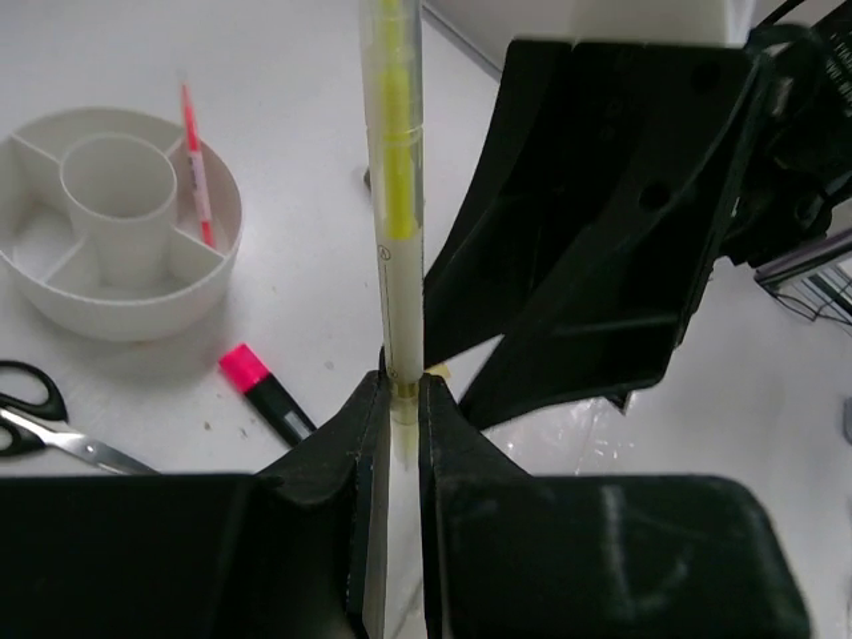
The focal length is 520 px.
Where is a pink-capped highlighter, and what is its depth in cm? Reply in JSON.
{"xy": [266, 394], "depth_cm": 40.3}
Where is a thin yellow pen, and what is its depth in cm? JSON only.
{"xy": [396, 200], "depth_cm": 10.2}
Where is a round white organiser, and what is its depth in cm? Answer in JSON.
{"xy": [120, 288], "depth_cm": 37.5}
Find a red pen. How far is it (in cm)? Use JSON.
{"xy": [196, 175], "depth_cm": 36.3}
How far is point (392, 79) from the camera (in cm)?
8.5
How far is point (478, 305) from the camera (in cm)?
17.4
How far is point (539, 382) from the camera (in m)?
0.15
